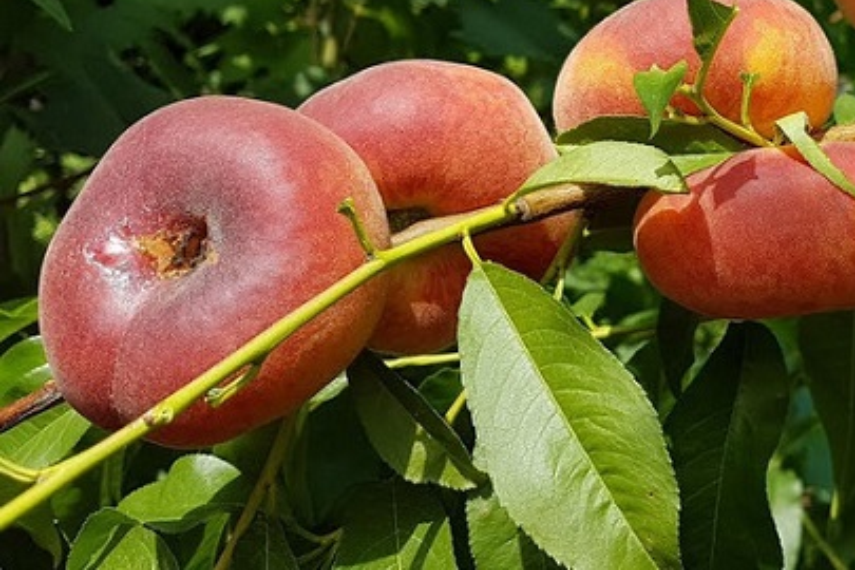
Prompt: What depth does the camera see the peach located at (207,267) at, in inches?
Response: roughly 17.0 inches

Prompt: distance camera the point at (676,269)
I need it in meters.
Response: roughly 0.461 meters

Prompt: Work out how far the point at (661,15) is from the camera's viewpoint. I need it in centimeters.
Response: roughly 49.6 centimeters

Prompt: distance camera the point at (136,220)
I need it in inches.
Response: roughly 17.3 inches

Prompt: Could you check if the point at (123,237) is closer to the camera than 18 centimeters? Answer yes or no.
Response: no

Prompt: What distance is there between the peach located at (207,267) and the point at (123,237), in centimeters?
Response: roughly 2.0 centimeters

